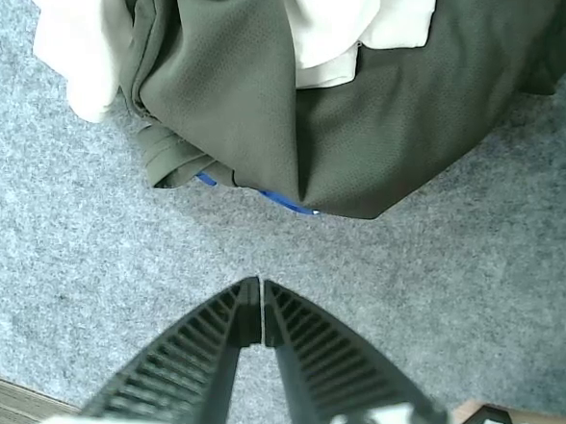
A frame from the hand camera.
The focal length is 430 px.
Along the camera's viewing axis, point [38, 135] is 29.4 centimetres out.
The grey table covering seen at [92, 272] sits 29.6 centimetres from the camera.
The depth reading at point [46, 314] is 30.8 centimetres.
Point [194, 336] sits 10.3 centimetres from the camera.
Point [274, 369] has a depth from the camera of 27.2 centimetres.
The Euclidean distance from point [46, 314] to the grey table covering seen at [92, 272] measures 5.1 centimetres.
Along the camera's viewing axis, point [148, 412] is 7.8 centimetres out.
